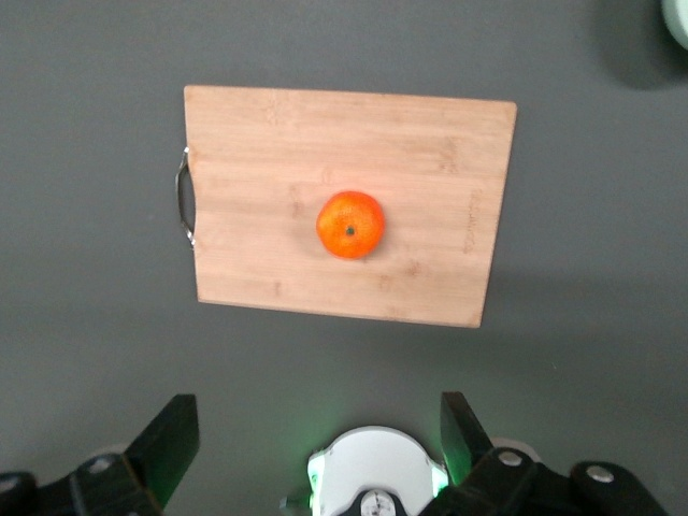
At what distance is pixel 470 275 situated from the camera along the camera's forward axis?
1.486 ft

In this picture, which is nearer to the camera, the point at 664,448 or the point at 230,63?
the point at 230,63

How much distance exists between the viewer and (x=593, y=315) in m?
0.464

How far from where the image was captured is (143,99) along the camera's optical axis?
43.7 centimetres

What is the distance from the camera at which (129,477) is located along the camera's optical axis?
0.099 meters

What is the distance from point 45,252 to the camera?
0.504 m

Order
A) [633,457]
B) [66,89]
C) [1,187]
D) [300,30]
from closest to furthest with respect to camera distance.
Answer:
[300,30]
[66,89]
[1,187]
[633,457]

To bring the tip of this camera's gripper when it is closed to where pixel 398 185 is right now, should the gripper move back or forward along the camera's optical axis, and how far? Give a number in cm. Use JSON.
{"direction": "forward", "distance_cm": 26.4}

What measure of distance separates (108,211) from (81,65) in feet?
0.508

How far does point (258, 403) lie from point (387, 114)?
15.31 inches

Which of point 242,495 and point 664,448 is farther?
point 242,495

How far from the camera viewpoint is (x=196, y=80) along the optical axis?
0.427 meters

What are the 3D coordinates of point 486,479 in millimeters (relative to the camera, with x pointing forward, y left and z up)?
(97, -33, -51)

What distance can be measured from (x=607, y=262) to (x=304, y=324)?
13.54 inches

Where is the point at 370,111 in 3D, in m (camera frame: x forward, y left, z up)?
(0.409, -0.023, 0.149)

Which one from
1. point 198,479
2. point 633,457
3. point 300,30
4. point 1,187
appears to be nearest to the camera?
point 300,30

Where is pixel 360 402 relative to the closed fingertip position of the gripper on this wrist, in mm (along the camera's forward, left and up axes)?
(364, -27, -116)

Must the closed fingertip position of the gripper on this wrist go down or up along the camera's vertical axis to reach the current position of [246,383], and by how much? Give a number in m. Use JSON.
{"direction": "down", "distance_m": 0.093}

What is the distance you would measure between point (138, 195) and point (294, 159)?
0.189 m

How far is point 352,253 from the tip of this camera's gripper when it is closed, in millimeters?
248

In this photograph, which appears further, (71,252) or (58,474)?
(58,474)

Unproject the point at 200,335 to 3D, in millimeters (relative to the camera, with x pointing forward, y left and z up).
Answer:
(519, 183, -92)

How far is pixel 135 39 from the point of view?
1.376ft

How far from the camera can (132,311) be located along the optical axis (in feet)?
1.701

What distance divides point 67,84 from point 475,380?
0.566 metres

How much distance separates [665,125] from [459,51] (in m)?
0.212

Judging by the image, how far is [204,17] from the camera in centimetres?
40.8
